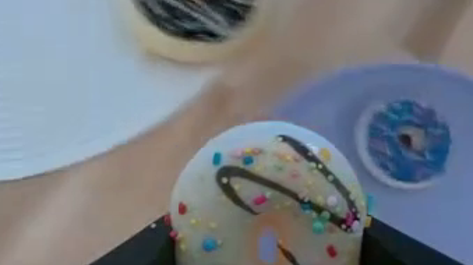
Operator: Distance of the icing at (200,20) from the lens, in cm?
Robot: 22.4 cm
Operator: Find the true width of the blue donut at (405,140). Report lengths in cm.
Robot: 4.9 cm
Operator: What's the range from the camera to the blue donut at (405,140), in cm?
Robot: 23.1 cm
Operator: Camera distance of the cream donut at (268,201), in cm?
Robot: 9.0 cm
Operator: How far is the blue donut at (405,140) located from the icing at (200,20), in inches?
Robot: 4.7 in
